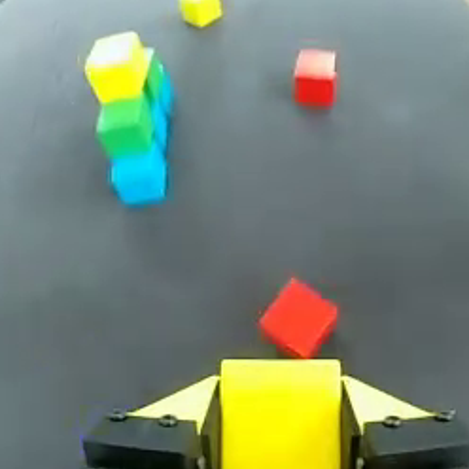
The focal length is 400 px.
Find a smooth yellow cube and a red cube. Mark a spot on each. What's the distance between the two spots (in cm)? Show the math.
Smooth yellow cube: at (280, 403), depth ≈ 10.4 cm
Red cube: at (301, 318), depth ≈ 20.3 cm
Difference in the image plane ≈ 1.1 cm
Depth difference = 20.3 − 10.4 = 9.9 cm
Total distance = √(difference in the image plane² + depth difference²) = √(1.1² + 9.9²) = 10.0 cm
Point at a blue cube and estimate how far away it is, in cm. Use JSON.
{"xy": [140, 174], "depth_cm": 24.9}
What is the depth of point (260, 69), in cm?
33.1
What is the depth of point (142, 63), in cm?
24.0
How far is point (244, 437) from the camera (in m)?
0.10
